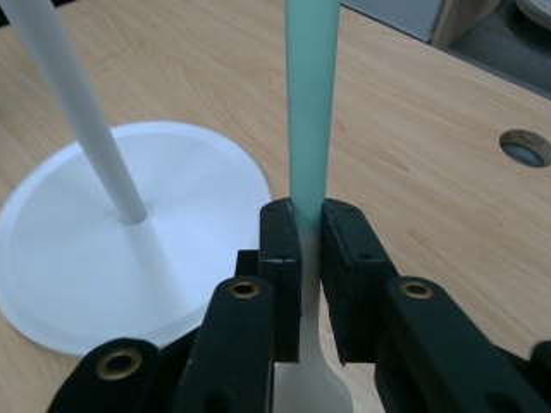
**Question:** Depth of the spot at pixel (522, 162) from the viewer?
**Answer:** 335 mm.

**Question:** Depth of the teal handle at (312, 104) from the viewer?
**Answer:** 81 mm.

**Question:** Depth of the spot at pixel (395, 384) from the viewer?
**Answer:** 69 mm.

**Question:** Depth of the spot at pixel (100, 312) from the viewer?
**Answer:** 242 mm.

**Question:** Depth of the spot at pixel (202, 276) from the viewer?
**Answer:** 256 mm.

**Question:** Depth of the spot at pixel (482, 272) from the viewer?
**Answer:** 269 mm.

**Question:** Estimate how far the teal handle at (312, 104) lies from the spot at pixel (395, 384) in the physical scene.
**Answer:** 58 mm.

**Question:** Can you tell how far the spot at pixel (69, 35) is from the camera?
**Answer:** 453 mm.

